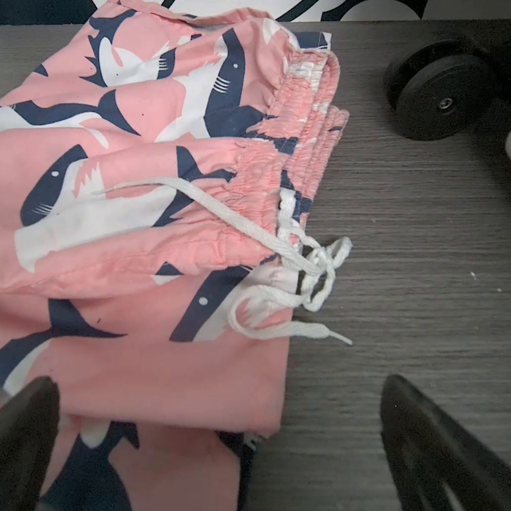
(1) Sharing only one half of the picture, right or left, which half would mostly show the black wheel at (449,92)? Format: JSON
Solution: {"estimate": "right"}
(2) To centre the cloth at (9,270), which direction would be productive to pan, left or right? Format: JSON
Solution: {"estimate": "left"}
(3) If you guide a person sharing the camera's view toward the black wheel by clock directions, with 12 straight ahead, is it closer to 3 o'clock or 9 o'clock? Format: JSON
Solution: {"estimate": "3 o'clock"}
